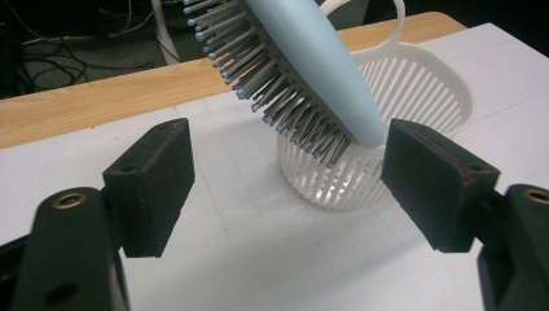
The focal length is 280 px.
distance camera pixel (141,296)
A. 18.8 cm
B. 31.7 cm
A

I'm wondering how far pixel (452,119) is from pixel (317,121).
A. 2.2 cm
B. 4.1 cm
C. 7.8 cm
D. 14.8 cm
D

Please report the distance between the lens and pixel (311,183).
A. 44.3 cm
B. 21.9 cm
B

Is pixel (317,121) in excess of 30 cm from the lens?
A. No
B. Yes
A

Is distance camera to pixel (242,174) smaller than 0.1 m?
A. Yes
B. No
B

